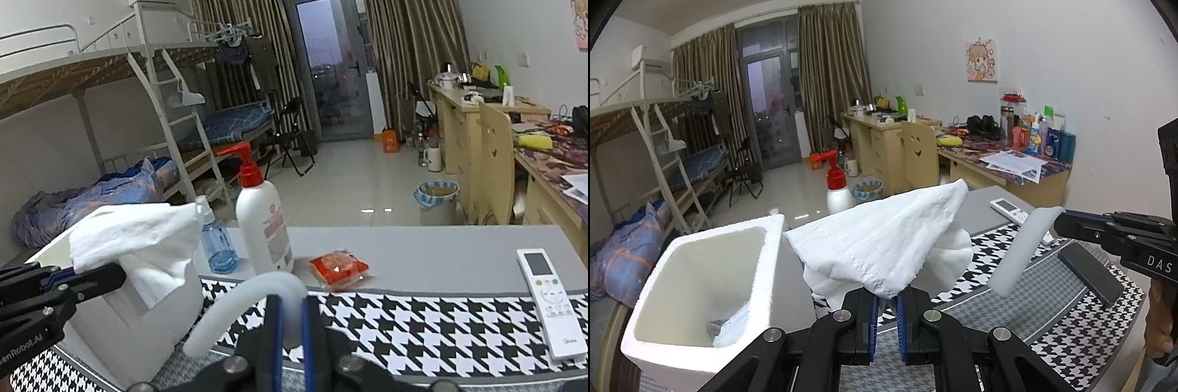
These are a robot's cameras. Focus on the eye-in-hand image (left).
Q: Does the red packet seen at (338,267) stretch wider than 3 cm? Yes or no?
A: yes
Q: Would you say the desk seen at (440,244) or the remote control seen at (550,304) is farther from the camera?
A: desk
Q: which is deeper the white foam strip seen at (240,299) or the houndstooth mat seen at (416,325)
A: houndstooth mat
